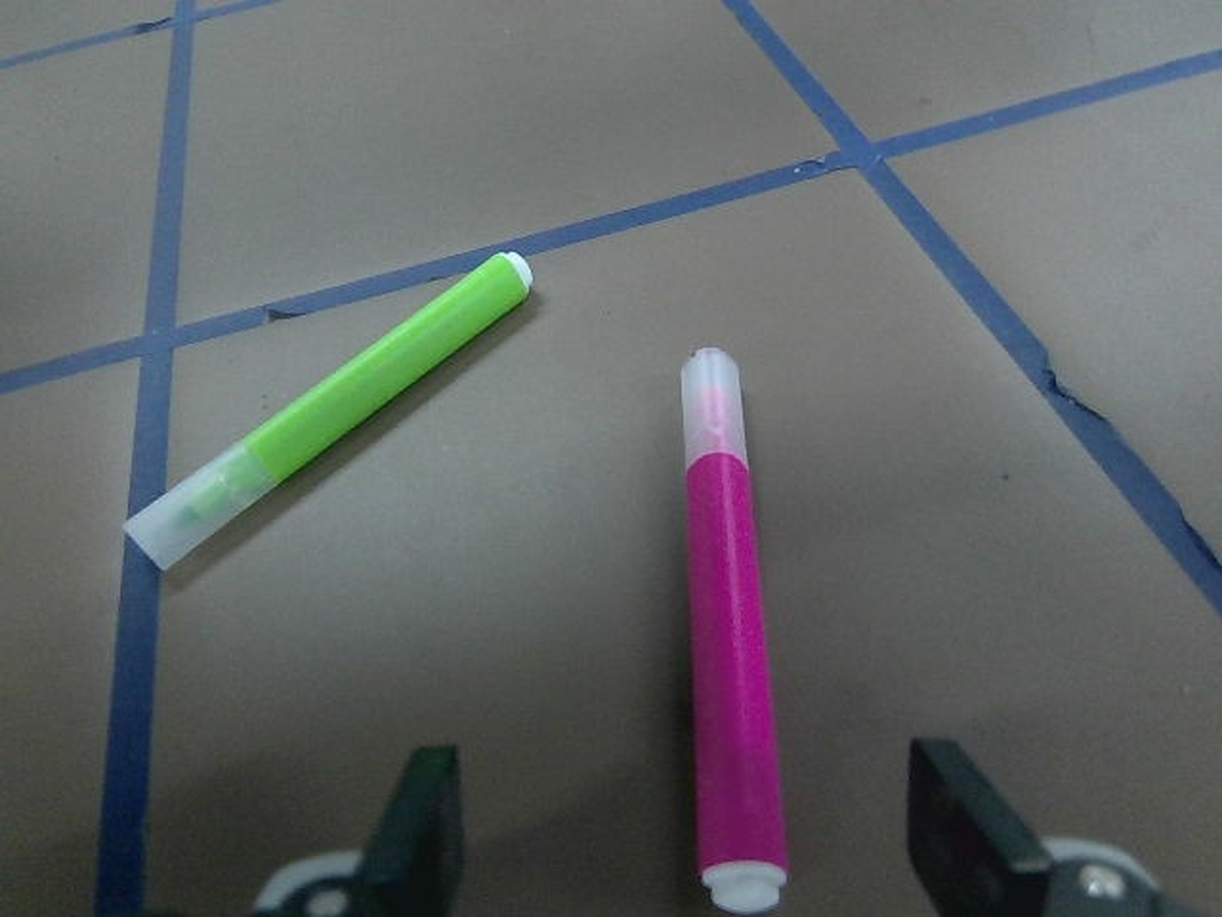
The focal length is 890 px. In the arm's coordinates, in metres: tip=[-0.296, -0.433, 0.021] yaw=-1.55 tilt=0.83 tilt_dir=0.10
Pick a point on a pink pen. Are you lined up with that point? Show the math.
Pink pen: pixel (739, 826)
Spot straight below the gripper: (685, 821)
Error right in the picture: about 0.010 m
Error up in the picture: about -0.006 m
Picture right, in the arm's axes = (cos(yaw), sin(yaw)) = (cos(-1.55), sin(-1.55)) = (0.021, -1.000)
Picture up, in the arm's axes = (-sin(yaw), cos(yaw)) = (1.000, 0.021)
Move = error right * picture right + error up * picture up = 0.010 * (0.021, -1.000) + (-0.006) * (1.000, 0.021) = (-0.006, -0.010) m
Target = tip + move = (-0.296, -0.433) + (-0.006, -0.010) = (-0.302, -0.443) m
Length of the move = sqrt((-0.006)^2 + (-0.010)^2) = 0.012 m
Lined up (within 0.02 m)? 0.012 < 0.02, so yes
